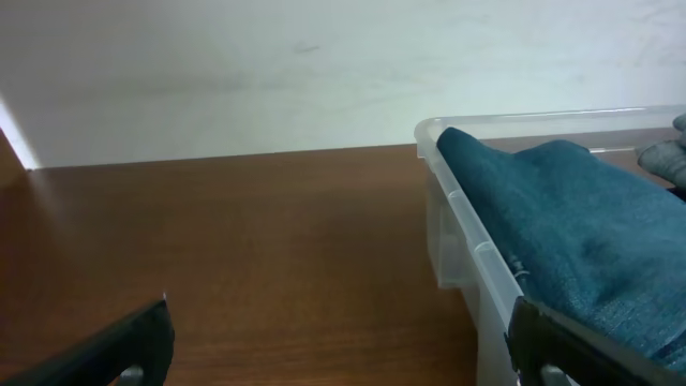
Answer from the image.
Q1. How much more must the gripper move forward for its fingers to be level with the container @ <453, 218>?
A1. 11.1 centimeters

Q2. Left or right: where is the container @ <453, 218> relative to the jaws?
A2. Right

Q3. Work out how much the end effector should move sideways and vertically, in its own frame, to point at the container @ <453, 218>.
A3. Right: 6.7 centimeters, down: 3.3 centimeters

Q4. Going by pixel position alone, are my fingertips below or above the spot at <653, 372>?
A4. Above

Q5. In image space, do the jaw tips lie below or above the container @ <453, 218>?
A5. Below

